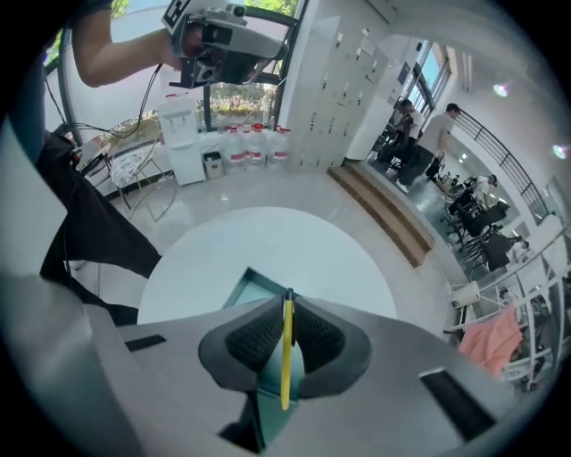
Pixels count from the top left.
Distance of the surface at (189, 218) from the lens (metres)? Return JSON.
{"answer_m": 1.33}
If you measured straight from the surface at (393, 249) to the surface at (189, 218) with a ruler, what would you get (metres)? Return JSON.
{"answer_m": 2.78}
Which is the more faraway one, the surface at (186, 201) or the surface at (279, 170)? Return JSON.
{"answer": "surface at (279, 170)"}
The surface at (198, 191) is how far from the camera (metres)? Return JSON.
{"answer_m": 1.60}
If you measured from the camera, would the surface at (393, 249) or the surface at (257, 122) be closer? Return JSON.
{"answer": "surface at (393, 249)"}
Give me the range from the camera to the surface at (226, 200). Give it in metres. Return JSON.
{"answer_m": 1.62}
